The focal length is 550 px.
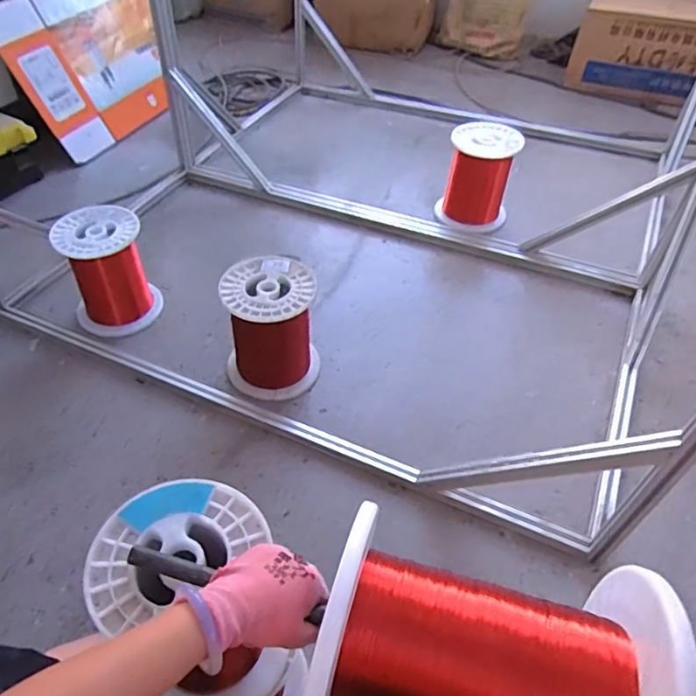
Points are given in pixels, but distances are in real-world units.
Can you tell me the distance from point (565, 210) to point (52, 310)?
4.823 feet

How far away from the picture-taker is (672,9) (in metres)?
2.233

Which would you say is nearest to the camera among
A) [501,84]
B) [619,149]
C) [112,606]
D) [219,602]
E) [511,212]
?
[219,602]

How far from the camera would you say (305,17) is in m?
2.179

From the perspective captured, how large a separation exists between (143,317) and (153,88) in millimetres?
1184

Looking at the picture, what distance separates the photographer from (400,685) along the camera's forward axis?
15.17 inches

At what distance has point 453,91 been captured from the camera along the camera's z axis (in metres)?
2.303

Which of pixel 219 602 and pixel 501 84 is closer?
pixel 219 602

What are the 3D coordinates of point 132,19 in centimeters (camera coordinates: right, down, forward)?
(-80.4, -121.2, 210.3)

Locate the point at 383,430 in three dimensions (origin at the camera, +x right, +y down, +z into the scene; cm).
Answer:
(7.5, 18.0, 119.3)

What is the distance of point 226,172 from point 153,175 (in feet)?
1.286

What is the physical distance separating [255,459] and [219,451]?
79 mm

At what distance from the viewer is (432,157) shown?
1.950m

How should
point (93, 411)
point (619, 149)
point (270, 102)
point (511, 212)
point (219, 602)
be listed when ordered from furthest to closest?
point (270, 102) → point (619, 149) → point (511, 212) → point (93, 411) → point (219, 602)

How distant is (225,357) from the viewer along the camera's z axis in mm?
1332

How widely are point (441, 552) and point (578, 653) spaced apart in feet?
1.926

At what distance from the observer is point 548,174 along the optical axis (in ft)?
6.153

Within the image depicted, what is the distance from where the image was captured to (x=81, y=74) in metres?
1.894

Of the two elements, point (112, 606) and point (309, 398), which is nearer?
point (112, 606)

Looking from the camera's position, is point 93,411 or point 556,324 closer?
point 93,411

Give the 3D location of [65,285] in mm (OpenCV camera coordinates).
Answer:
(-738, -163, 1405)

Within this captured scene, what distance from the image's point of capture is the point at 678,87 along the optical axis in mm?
2325

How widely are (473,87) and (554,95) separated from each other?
36.4 cm
